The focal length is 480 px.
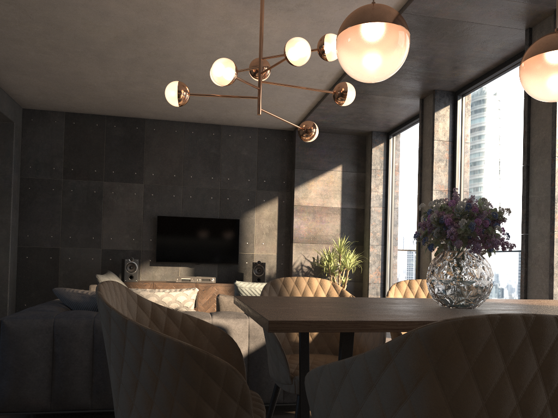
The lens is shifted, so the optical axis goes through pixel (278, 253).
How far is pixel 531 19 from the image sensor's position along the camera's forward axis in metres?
4.05

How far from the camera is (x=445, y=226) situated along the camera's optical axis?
1.58 m

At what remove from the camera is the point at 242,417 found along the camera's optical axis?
1.31m

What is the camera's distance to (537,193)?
4.08 metres

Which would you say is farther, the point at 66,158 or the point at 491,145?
the point at 66,158

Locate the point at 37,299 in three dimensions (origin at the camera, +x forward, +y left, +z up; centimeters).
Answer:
(709, 356, -69)

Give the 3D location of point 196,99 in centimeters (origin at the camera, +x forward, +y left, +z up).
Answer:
(649, 111, 207)

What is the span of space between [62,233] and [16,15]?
3.50 meters

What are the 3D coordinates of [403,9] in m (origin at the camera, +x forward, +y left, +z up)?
(3.99, -1.03, 2.02)

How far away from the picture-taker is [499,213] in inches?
63.0

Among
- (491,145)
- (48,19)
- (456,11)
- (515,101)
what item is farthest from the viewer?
(491,145)

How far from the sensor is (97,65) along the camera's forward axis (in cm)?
540

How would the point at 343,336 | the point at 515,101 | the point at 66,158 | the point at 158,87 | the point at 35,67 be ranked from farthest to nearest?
the point at 66,158, the point at 158,87, the point at 35,67, the point at 515,101, the point at 343,336

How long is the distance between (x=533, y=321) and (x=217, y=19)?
4.25 meters

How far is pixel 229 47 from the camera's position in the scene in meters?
4.86

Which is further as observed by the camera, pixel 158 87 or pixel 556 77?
pixel 158 87

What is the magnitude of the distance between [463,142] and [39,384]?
5.04 meters

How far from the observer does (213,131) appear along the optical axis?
7.63m

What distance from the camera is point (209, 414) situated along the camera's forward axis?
1282mm

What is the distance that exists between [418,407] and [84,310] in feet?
7.71

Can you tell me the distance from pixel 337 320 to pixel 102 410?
1927 mm

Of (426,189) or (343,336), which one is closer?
(343,336)

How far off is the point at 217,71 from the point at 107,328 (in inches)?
100
